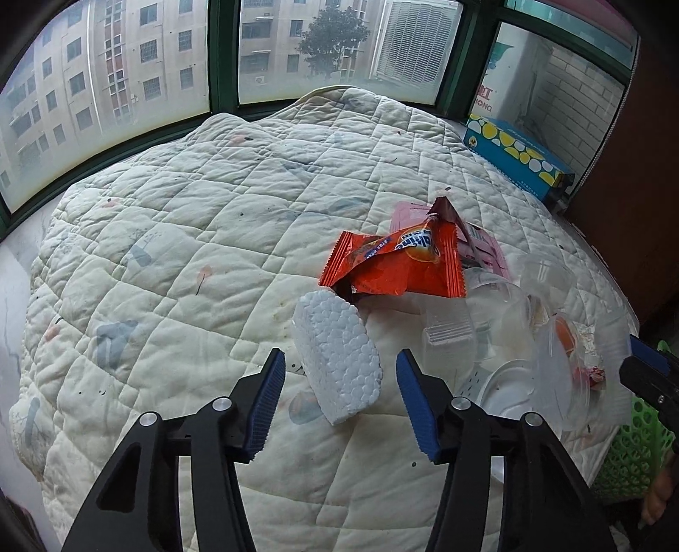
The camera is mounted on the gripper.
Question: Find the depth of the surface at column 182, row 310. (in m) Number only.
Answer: 0.171

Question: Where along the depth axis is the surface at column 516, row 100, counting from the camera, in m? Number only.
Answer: 0.602

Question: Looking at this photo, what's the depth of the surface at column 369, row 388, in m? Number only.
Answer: 0.100

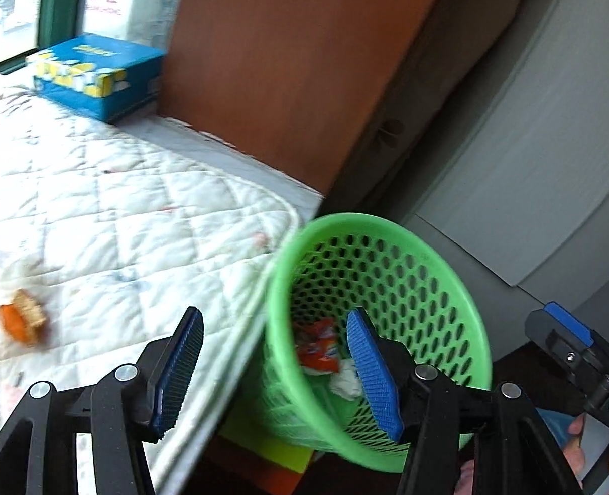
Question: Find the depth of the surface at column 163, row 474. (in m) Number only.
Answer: 0.163

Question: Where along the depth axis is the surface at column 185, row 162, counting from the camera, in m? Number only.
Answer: 0.365

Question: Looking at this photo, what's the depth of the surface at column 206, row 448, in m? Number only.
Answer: 0.201

